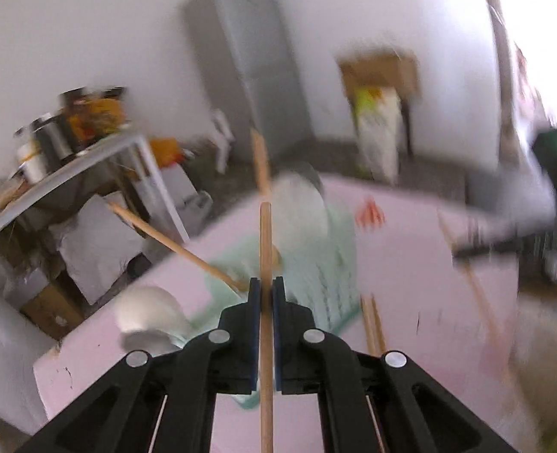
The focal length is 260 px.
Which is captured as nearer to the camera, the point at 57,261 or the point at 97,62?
the point at 57,261

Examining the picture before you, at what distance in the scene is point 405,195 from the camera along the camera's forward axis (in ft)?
1.656

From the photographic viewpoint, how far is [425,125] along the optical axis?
64.93 inches

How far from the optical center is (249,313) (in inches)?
3.83

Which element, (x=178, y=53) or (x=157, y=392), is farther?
(x=178, y=53)

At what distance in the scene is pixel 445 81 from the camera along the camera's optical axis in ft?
4.422

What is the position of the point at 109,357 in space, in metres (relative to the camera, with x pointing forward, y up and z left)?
(0.318, -0.209, 0.265)

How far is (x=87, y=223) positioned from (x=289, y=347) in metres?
1.533

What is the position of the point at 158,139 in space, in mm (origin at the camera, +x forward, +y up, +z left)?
(2042, 760, 1037)

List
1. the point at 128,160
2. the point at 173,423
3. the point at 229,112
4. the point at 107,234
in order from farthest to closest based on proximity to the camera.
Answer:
1. the point at 229,112
2. the point at 128,160
3. the point at 107,234
4. the point at 173,423

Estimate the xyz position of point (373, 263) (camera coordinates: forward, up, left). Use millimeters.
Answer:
(381, -56, -145)

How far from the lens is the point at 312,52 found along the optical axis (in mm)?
1937

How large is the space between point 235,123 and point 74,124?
137.2 centimetres

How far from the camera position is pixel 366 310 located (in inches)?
12.49

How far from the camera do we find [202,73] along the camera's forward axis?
2050 mm

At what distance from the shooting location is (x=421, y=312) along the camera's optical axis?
0.288m

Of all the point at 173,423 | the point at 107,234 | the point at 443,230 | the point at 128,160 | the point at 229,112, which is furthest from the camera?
the point at 229,112

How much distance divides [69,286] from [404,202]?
1.510 m

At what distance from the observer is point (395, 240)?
16.11 inches

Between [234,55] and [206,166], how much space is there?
930 mm

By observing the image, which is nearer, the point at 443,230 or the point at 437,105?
the point at 443,230

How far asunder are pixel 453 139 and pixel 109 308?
211.6cm

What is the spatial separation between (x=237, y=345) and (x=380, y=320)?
0.886 ft
